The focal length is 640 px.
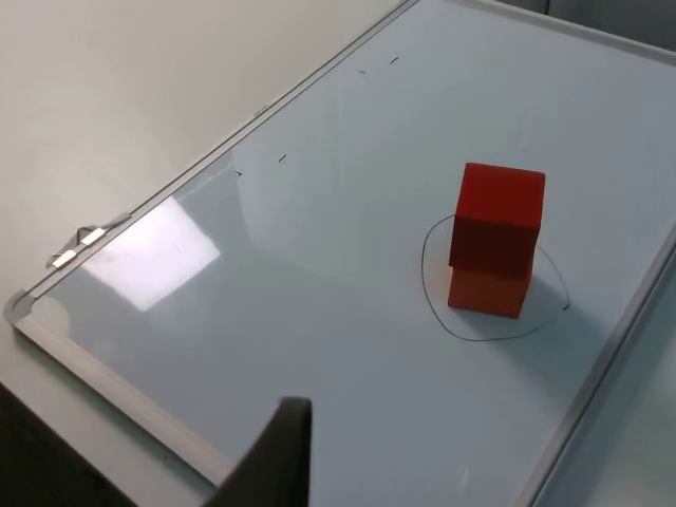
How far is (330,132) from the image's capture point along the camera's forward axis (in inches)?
23.81

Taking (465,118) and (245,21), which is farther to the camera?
(245,21)

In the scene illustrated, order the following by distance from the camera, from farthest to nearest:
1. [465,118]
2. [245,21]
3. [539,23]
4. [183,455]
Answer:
[245,21] > [539,23] > [465,118] > [183,455]

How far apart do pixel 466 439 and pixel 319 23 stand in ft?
1.753

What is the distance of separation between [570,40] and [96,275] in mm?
527

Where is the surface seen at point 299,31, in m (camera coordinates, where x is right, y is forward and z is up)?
(-0.043, 0.740, 0.276)

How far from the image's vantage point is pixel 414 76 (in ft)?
2.152

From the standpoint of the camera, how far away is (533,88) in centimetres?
63.0

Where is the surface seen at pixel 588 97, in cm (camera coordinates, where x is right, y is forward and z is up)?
(23.8, 61.4, 16.5)

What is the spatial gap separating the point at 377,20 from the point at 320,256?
1.184 ft

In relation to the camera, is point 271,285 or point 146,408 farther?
point 271,285

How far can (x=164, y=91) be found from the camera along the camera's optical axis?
676 mm

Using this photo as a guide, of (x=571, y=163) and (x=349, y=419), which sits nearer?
(x=349, y=419)

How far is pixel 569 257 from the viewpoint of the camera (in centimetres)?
48.6

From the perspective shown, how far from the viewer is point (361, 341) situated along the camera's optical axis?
0.448 metres

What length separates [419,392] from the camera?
42.0 cm

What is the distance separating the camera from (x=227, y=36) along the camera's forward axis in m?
0.741

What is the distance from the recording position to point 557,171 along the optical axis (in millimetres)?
549

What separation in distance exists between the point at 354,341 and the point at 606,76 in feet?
1.295

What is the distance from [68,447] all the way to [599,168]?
461mm

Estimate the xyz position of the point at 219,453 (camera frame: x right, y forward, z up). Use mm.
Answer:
(-73, 401, -113)

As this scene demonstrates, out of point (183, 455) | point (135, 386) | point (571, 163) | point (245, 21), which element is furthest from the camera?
point (245, 21)

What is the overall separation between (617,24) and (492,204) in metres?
0.494
